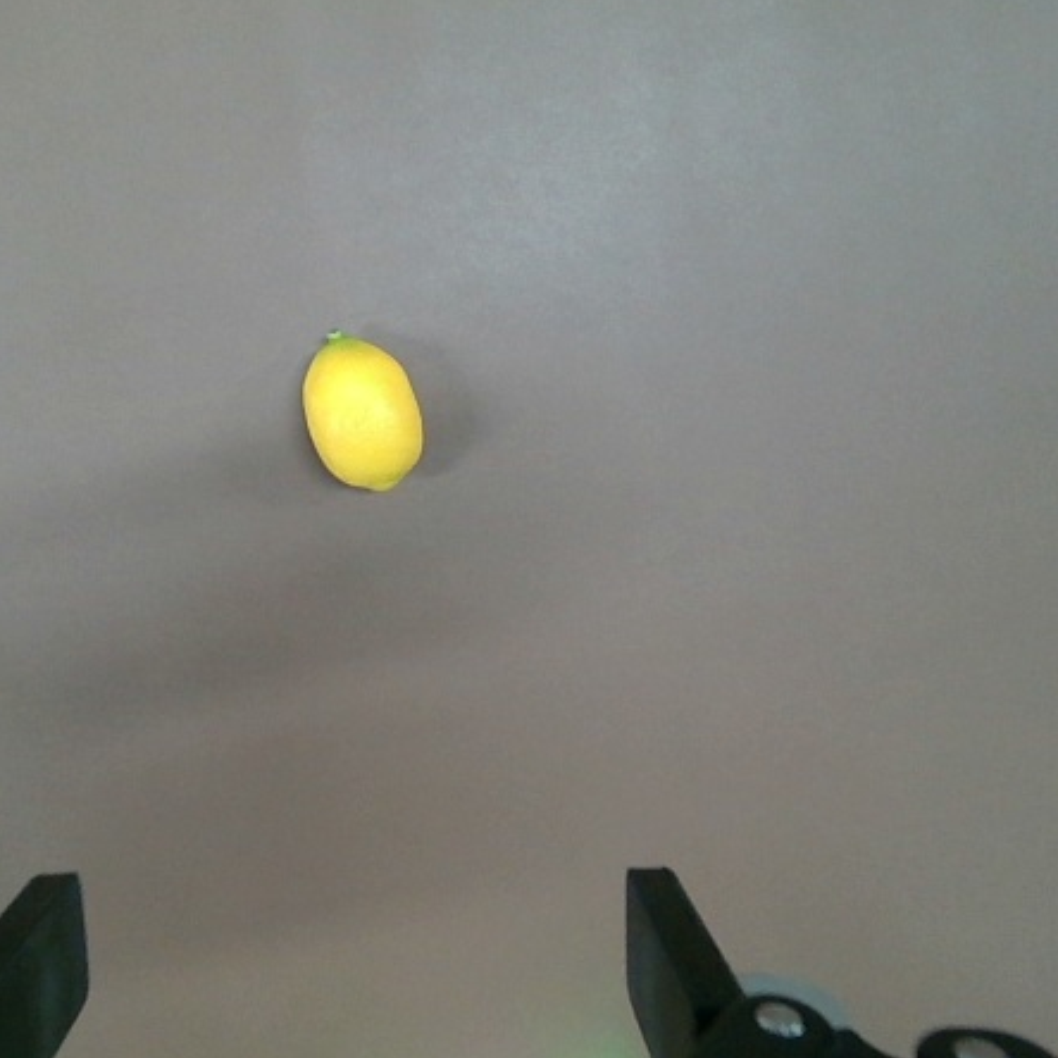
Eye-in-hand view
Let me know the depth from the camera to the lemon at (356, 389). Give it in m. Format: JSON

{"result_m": 0.491}

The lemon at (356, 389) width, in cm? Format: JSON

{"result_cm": 6.1}

